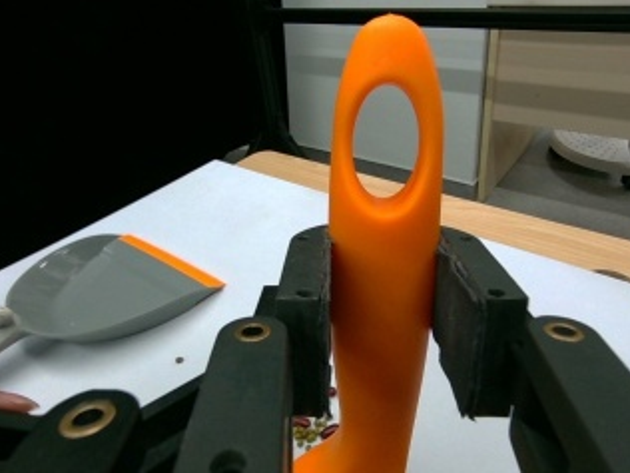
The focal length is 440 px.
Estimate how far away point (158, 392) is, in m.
0.331
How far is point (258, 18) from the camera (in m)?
1.226
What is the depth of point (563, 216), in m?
1.481
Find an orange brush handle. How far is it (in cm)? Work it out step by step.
Location: (381, 228)
Edges: (334, 242), (435, 253)
Size in pixels = √((435 − 334)² + (253 − 242)²) = 102 px
True size ≈ 2.2 cm
Depth = focal length × true size / size in pixels = 440 × 2.2 / 102 = 9.5 cm
